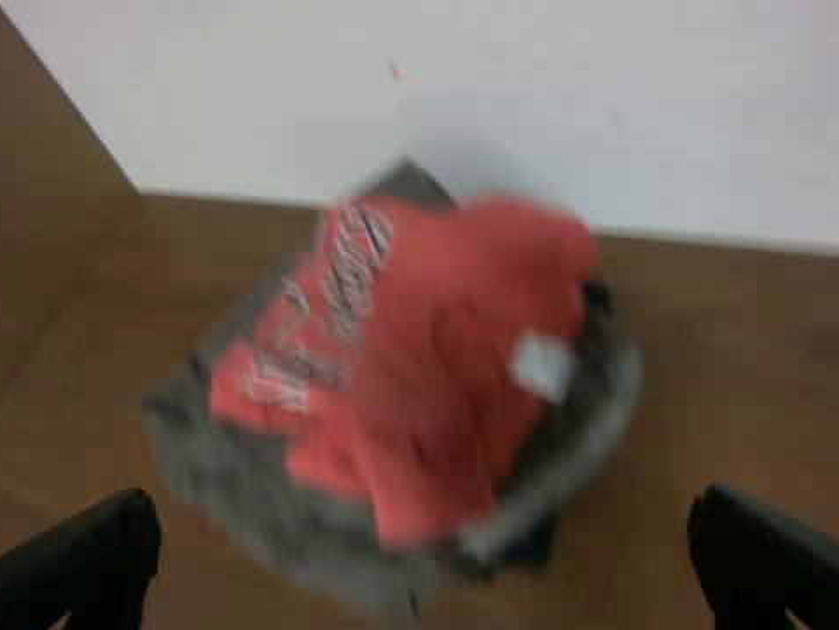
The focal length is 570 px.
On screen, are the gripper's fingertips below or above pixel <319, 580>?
Above
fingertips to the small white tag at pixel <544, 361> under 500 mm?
Yes
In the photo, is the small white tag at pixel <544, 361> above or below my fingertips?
Above
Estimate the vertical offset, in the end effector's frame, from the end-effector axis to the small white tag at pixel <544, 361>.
116 mm down
